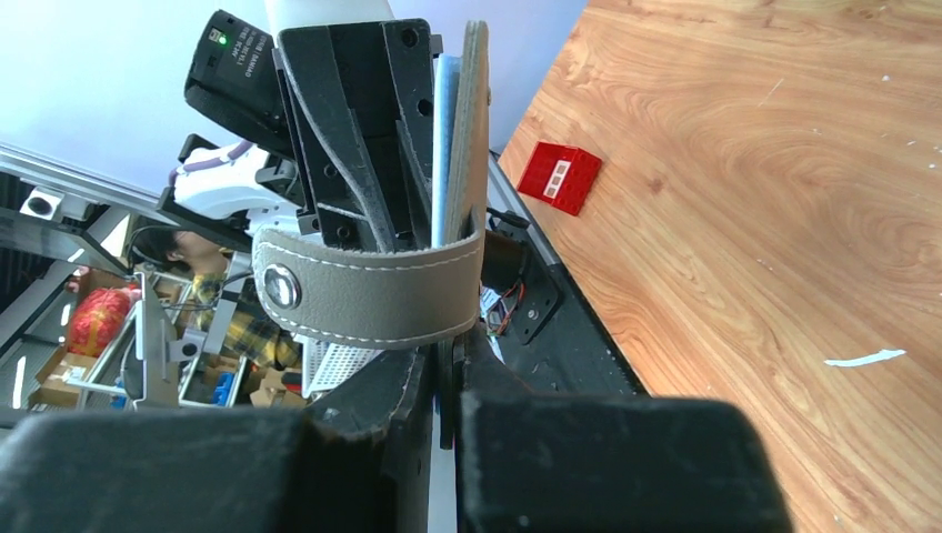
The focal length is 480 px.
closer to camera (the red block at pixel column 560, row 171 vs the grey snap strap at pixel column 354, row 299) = the grey snap strap
